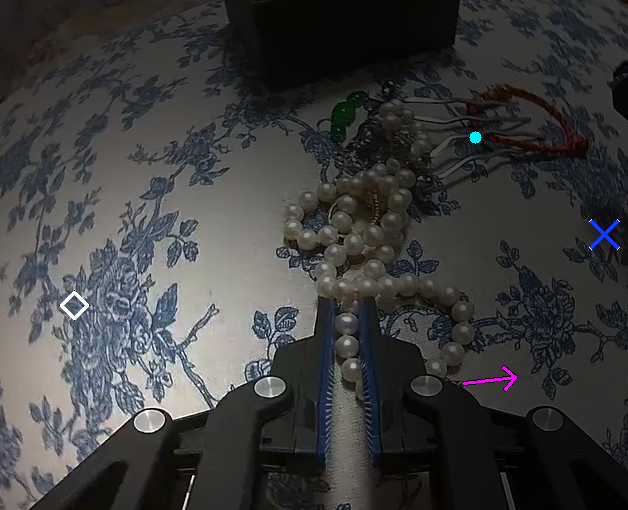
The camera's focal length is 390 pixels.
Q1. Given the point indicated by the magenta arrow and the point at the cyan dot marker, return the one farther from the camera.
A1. point at the cyan dot marker

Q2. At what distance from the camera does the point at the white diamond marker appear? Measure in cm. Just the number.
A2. 14.8

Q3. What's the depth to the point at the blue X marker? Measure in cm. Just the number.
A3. 13.5

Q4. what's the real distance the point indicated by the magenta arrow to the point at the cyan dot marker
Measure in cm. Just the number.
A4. 11.5

